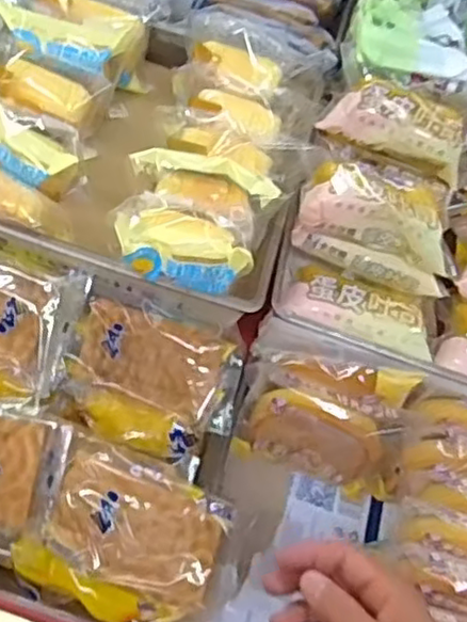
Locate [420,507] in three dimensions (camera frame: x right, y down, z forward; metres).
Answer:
(0.139, 0.143, 0.584)

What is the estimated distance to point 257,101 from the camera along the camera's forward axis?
0.57m

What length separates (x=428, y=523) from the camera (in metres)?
0.58

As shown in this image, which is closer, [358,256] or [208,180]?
[208,180]

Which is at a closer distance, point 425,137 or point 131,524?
point 131,524

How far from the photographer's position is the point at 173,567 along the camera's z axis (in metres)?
0.55

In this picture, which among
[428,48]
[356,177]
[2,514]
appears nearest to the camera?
[2,514]

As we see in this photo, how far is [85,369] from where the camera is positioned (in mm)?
590

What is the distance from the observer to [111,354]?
59.7 centimetres

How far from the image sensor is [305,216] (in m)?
0.57

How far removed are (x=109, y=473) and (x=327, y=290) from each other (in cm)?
23.0

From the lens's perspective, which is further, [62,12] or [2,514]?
[62,12]

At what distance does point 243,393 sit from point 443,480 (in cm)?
16.6

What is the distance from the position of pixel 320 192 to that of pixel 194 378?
0.20 metres

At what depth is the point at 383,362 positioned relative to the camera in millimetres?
573

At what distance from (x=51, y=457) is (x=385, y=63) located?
1.456ft

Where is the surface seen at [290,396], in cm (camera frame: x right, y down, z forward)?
(4.3, 6.3, 57.6)

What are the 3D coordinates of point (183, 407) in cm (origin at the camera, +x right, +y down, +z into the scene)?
(-4.5, 7.8, 61.2)

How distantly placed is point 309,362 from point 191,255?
131mm

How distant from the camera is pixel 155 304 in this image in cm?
61.8

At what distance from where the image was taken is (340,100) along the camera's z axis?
610 millimetres

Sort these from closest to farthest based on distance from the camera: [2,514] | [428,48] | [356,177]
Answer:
[2,514] < [356,177] < [428,48]

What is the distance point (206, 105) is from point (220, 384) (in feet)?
0.79
